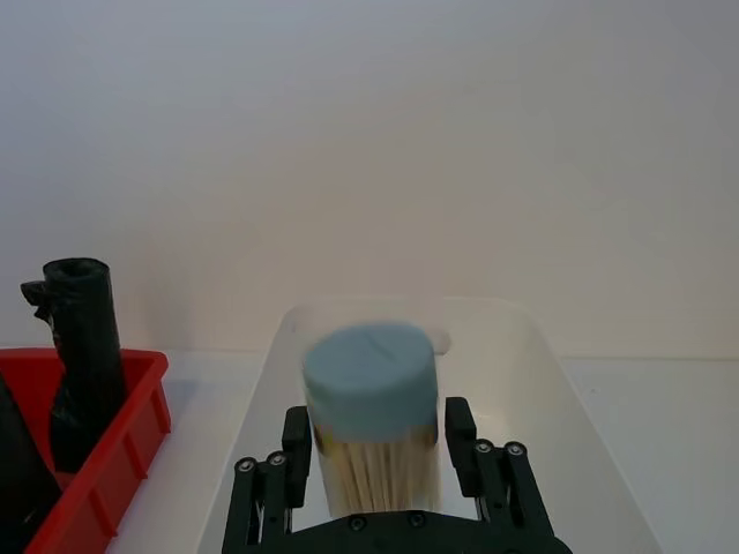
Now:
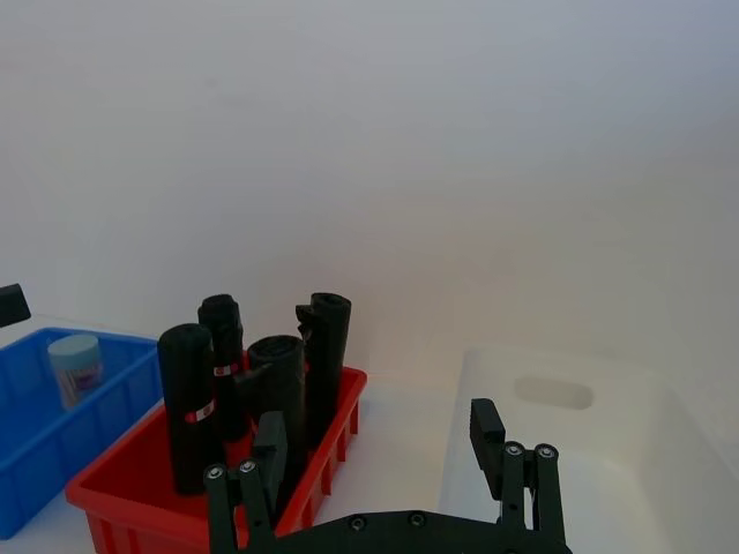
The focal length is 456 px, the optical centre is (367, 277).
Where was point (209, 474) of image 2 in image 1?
on the gripper
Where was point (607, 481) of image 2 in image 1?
hidden
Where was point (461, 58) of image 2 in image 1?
out of view
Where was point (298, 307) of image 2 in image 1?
[24, 287]
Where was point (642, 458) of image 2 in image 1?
[507, 402]
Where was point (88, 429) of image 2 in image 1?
out of view
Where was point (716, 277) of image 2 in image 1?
[576, 179]
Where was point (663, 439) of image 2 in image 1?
[526, 380]
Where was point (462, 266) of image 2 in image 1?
[282, 195]
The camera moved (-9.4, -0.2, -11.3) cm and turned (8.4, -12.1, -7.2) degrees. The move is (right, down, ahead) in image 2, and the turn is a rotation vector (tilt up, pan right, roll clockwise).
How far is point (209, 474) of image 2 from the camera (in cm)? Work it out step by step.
In image 1: it moves with the camera, so can't triangulate
Depth by eye ≈ 13.4 cm
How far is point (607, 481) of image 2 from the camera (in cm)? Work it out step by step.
In image 1: hidden, so can't triangulate
Depth by eye ≈ 44.0 cm
